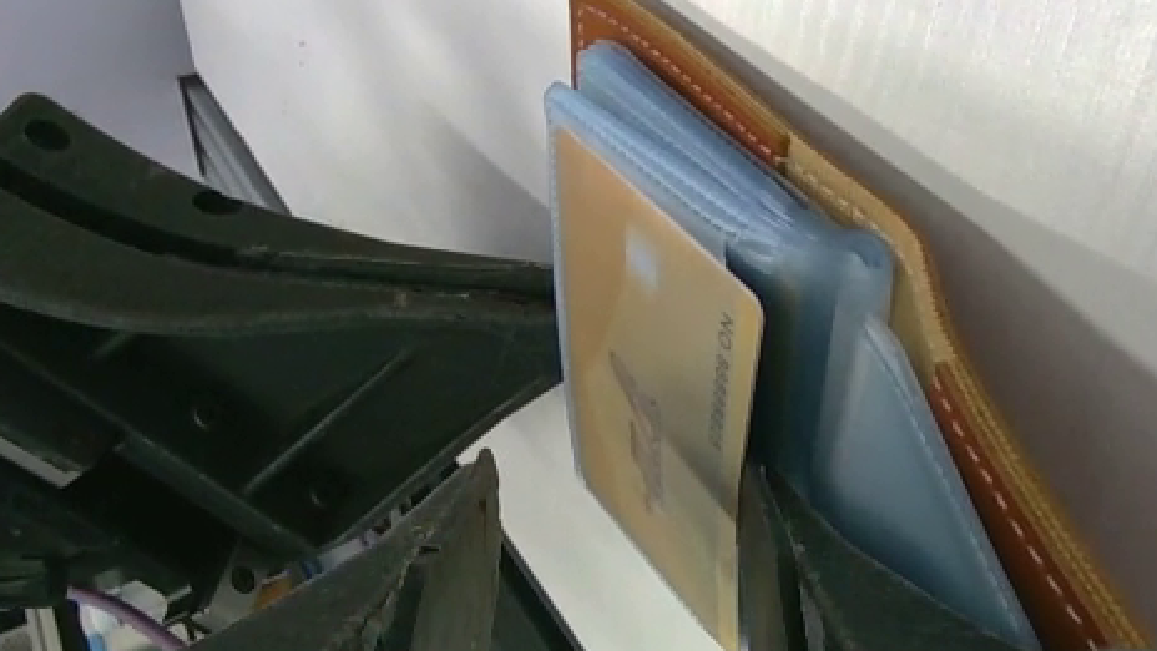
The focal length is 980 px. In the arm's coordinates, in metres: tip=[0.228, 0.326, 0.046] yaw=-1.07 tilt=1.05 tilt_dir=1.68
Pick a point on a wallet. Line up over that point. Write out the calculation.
Wallet: pixel (1075, 609)
Spot straight below the gripper: (675, 461)
Gap right in the image ~ 0.065 m
Gap up in the image ~ 0.021 m, after correcting for the viewing angle (in raw pixels, the point is below the landing spot)
Image right, in the arm's axes = (cos(yaw), sin(yaw)) = (cos(-1.07), sin(-1.07)) = (0.480, -0.877)
Image up, in the arm's axes = (-sin(yaw), cos(yaw)) = (0.877, 0.480)
Move = gap right * image right + gap up * image up = 0.065 * (0.480, -0.877) + 0.021 * (0.877, 0.480) = (0.050, -0.047) m
Goal = tip + move = (0.228, 0.326) + (0.050, -0.047) = (0.278, 0.279) m
Distance to move = sqrt(0.050**2 + (-0.047)**2) = 0.069 m
Lined up before moving (within 0.02 m)? 0.069 >= 0.02, so no
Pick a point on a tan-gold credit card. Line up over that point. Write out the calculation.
Tan-gold credit card: pixel (659, 323)
Spot straight below the gripper: (675, 461)
Gap right in the image ~ -0.001 m
Gap up in the image ~ 0.025 m
Image right, in the arm's axes = (cos(yaw), sin(yaw)) = (cos(-1.07), sin(-1.07)) = (0.480, -0.877)
Image up, in the arm's axes = (-sin(yaw), cos(yaw)) = (0.877, 0.480)
Move = gap right * image right + gap up * image up = -0.001 * (0.480, -0.877) + 0.025 * (0.877, 0.480) = (0.021, 0.013) m
Goal = tip + move = (0.228, 0.326) + (0.021, 0.013) = (0.249, 0.339) m
Distance to move = sqrt(0.021**2 + 0.013**2) = 0.025 m
Lined up before moving (within 0.02 m)? 0.025 >= 0.02, so no
